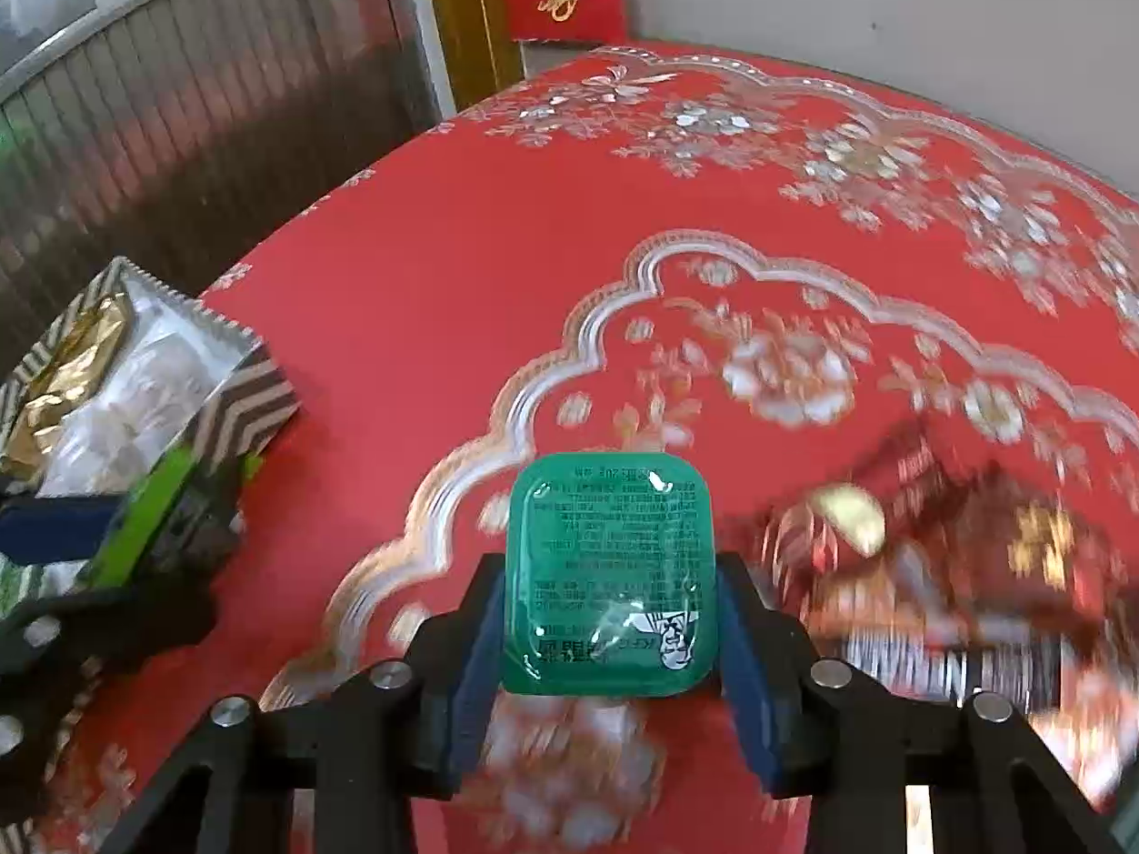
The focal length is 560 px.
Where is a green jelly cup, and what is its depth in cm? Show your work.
Position in the image: (608, 542)
Edges: (506, 570), (715, 578)
Size in pixels = sqrt((715 - 506)^2 + (578 - 570)^2) = 209 px
Physical size: about 4.1 cm
Distance = focal length * physical size / size in pixels = 560 * 4.1 / 209 = 11.0 cm
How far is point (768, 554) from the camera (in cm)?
14.6
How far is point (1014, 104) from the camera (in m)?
0.321
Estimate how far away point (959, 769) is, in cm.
5.5
